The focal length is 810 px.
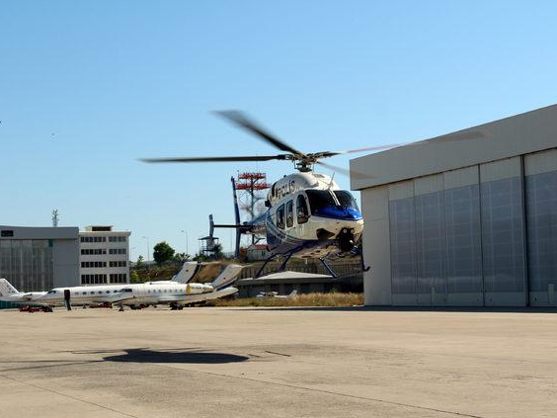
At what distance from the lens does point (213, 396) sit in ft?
34.9

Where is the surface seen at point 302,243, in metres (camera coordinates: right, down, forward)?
(1.04, 1.49, 35.01)

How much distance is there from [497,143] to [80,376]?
45920mm

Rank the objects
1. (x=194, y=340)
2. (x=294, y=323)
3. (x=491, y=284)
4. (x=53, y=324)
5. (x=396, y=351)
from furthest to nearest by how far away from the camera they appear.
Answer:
(x=491, y=284) > (x=53, y=324) > (x=294, y=323) > (x=194, y=340) > (x=396, y=351)

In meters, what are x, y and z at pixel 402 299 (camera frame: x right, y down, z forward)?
(10.19, 7.47, 66.78)

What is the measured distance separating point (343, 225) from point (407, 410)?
24.7 metres

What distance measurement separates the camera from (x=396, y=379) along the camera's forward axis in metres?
12.2

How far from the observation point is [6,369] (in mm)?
15433

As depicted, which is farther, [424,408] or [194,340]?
[194,340]

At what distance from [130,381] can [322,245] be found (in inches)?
881

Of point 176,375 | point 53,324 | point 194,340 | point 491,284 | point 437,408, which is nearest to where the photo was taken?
point 437,408

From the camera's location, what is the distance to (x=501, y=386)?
1109 centimetres

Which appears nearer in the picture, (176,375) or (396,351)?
(176,375)

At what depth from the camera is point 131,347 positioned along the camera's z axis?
21.1 m

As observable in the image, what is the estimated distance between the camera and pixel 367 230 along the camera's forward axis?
234 feet

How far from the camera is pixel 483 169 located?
56530mm

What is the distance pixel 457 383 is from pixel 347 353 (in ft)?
20.2

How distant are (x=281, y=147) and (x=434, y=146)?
34715 millimetres

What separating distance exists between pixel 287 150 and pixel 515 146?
2792 centimetres

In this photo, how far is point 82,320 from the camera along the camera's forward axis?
47.5m

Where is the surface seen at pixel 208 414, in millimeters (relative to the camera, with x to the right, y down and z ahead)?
(-785, 2316, 9134)

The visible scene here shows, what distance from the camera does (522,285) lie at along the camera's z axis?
53326 mm

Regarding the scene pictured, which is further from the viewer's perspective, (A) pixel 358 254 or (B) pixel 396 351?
(A) pixel 358 254
